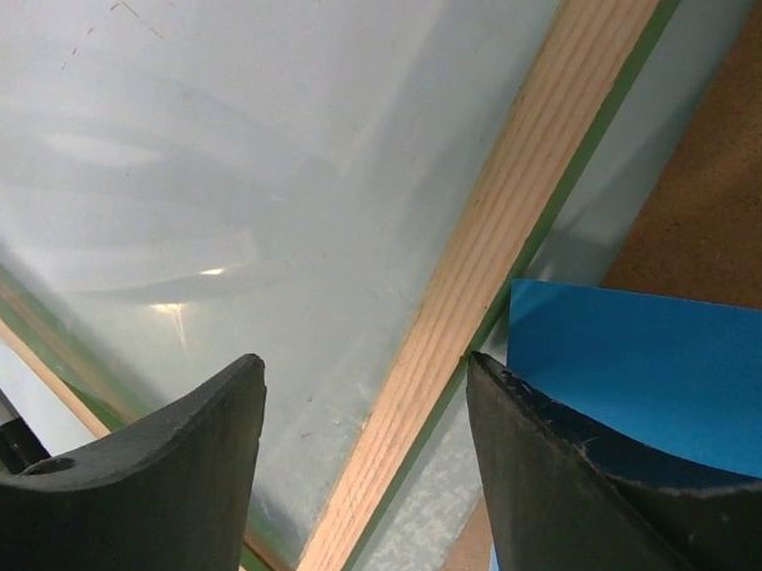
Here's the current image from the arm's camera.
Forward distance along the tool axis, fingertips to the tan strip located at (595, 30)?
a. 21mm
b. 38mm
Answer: a
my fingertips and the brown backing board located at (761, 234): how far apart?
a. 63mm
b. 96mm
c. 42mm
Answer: b
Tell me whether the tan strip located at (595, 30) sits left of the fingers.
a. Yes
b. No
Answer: b
